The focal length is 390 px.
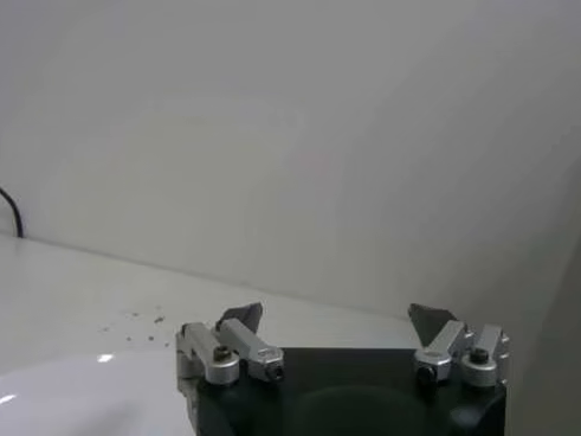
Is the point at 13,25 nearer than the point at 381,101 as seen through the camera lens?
No

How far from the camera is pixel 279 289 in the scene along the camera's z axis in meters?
0.599

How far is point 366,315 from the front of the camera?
57.5 centimetres

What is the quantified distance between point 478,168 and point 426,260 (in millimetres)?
149

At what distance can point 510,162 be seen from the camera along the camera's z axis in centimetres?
51.8

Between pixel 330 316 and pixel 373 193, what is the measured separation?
0.615 ft

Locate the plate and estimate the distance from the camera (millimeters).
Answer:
[55,397], 300 millimeters

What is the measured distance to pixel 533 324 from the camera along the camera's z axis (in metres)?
0.554

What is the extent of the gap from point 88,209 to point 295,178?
32.7 centimetres

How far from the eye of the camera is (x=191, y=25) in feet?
1.816

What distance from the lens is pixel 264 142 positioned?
564 mm

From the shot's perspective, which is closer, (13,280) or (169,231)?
(13,280)

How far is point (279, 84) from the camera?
54.6 centimetres

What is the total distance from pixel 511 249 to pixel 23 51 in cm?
77.0

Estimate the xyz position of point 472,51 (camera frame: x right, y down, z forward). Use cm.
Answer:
(24.4, -22.2, 50.0)

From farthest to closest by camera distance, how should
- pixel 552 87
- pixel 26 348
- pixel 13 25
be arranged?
pixel 13 25 > pixel 552 87 > pixel 26 348

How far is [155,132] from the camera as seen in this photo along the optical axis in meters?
0.586

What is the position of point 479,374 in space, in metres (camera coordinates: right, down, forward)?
(0.070, 0.058, 0.137)
